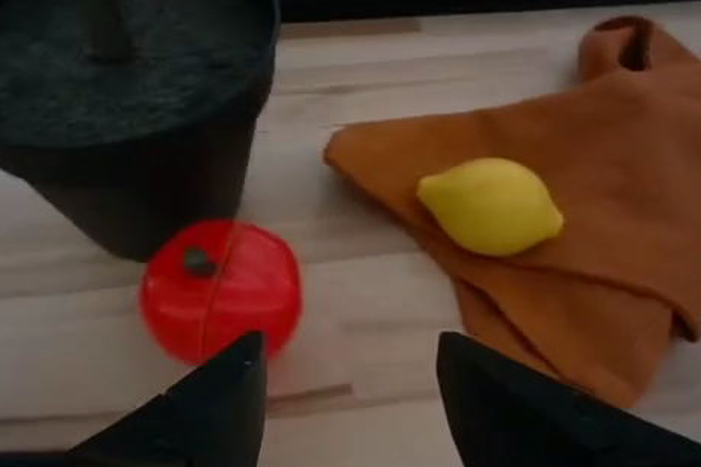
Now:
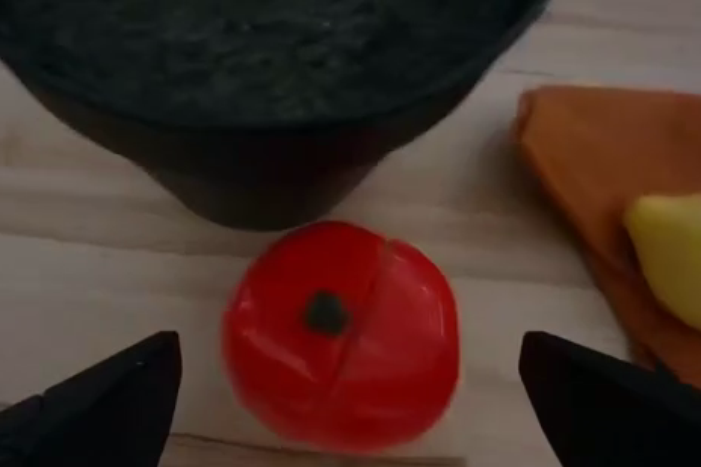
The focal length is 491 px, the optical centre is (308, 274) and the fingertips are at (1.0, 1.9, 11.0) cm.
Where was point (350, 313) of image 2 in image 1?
[220, 264]
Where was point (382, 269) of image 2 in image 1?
[238, 238]
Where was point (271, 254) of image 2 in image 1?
[167, 249]
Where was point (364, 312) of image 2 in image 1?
[229, 262]
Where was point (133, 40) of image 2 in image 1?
[52, 125]
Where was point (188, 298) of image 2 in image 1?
[125, 315]
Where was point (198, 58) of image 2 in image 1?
[91, 128]
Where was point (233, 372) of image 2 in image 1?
[159, 339]
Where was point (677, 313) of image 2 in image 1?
[467, 247]
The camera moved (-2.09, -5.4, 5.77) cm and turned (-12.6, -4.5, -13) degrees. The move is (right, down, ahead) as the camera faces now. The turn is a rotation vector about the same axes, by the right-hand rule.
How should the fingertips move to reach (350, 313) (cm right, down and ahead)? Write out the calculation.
Match in image 1: (220, 264)
Lens distortion: small
Without the rotation = (220, 264) rotated by (12.6, 4.5, 13) degrees = (274, 139)
Shift in y = 139 - 313 = -174 px
Pixels from centre = 139 - 274 = -135 px
Depth = (focal length * move down - pixels from centre * move ahead) / shift = (491 * (-5.4) - (-135) * 5.77) / (-174) = (-2651.4 - (-778.95)) / (-174) = -1872.45 / (-174) = 10.8 cm
Right of the camera = (x - centre x) * depth / focal length = (350 - 308) * 10.8 / 491 = 0.9 cm
Down from the camera = (y - centre y) * depth / focal length = (313 - 274) * 10.8 / 491 = 0.9 cm
Offset = (right, down, depth) - fingertips = (0.9, 0.9, 10.8) - (1.0, 1.9, 11.0) = (-0.1, -1.0, -0.2) cm
Would the fingertips close on that exact spot? maybe
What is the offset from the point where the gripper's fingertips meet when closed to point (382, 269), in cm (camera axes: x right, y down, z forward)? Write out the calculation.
Match in image 1: (238, 238)
Lens distortion: small
Without the rotation = (238, 238) rotated by (12.6, 4.5, 13) degrees = (297, 116)
Shift in y = 116 - 269 = -153 px
Pixels from centre = 116 - 274 = -158 px
Depth = (focal length * move down - pixels from centre * move ahead) / shift = (491 * (-5.4) - (-158) * 5.77) / (-153) = (-2651.4 - (-911.66)) / (-153) = -1739.74 / (-153) = 11.4 cm
Right of the camera = (x - centre x) * depth / focal length = (382 - 308) * 11.4 / 491 = 1.7 cm
Down from the camera = (y - centre y) * depth / focal length = (269 - 274) * 11.4 / 491 = -0.1 cm
Offset = (right, down, depth) - fingertips = (1.7, -0.1, 11.4) - (1.0, 1.9, 11.0) = (0.7, -2.0, 0.4) cm
Would the fingertips close on that exact spot? maybe
